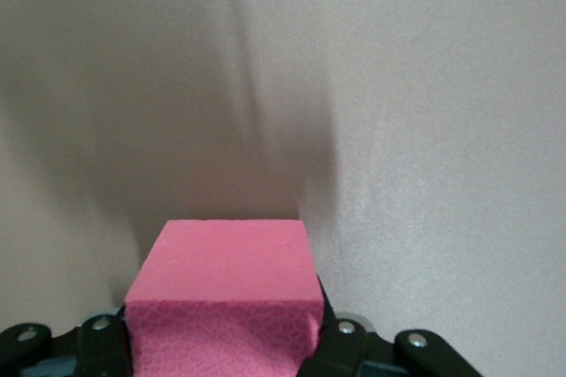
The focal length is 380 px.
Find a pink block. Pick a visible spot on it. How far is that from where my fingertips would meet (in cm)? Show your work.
Where the fingertips would meet: at (233, 302), depth ≈ 16.4 cm
Pink block: at (225, 301), depth ≈ 10.9 cm
Forward = object depth - fingertip depth = 10.9 - 16.4 = -5.5 cm
Right of the fingertips ≈ 0.1 cm
Down from the fingertips ≈ -2.1 cm
Straight-line distance = sqrt(forward^2 + right^2 + down^2) = sqrt((-5.5)^2 + 0.1^2 + (-2.1)^2) = 5.9 cm
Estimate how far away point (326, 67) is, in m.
0.155
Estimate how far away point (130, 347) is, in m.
0.110
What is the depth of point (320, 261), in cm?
17.5
